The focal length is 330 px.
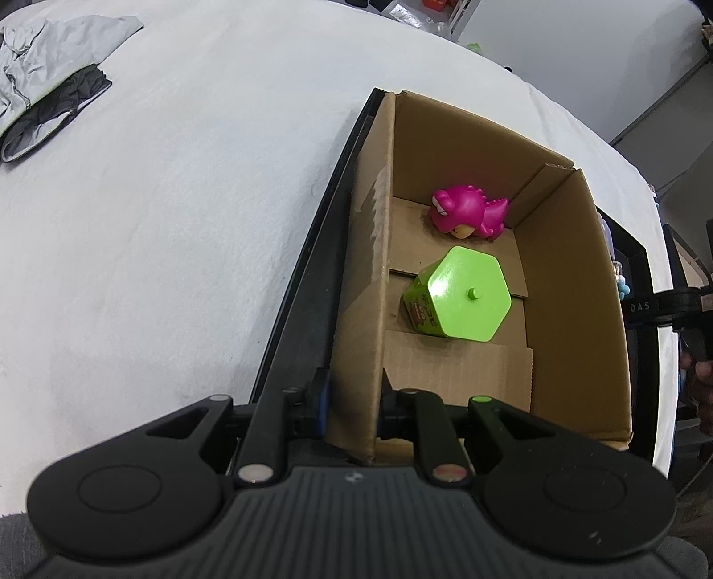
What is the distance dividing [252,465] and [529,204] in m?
0.26

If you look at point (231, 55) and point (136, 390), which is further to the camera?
point (231, 55)

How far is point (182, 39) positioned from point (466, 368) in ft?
1.66

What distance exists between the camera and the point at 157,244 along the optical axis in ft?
0.69

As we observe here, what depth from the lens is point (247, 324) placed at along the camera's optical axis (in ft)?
0.69

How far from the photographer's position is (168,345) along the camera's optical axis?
0.19 meters

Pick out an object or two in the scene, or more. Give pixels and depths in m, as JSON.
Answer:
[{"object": "white cloth", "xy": [156, 222], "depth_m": 0.217}, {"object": "cardboard box", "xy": [575, 285], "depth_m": 0.191}]

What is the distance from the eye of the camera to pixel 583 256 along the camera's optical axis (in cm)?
18.4

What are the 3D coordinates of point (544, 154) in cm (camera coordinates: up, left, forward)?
(9.9, -13.1, 18.7)

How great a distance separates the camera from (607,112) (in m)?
1.06

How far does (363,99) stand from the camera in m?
0.31

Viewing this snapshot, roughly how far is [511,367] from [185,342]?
225mm

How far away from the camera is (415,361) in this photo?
0.665ft

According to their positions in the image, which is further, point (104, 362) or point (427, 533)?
point (104, 362)

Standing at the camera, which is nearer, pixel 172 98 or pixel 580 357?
pixel 580 357

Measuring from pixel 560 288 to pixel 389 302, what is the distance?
0.410 ft

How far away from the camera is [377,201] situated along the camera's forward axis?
0.473 feet

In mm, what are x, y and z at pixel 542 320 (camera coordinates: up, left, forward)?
(-16, -139, 219)
